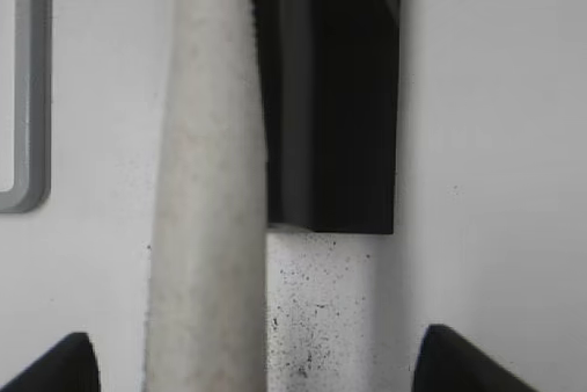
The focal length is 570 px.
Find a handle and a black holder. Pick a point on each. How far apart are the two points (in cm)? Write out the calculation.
Handle: at (206, 289), depth ≈ 8.1 cm
Black holder: at (332, 116), depth ≈ 21.3 cm
Gap in the image plane ≈ 6.7 cm
Depth gap = 21.3 − 8.1 = 13.2 cm
Total distance = √(gap in the image plane² + depth gap²) = √(6.7² + 13.2²) = 14.8 cm
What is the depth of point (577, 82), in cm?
20.5
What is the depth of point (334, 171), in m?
0.215
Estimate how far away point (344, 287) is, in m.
0.221
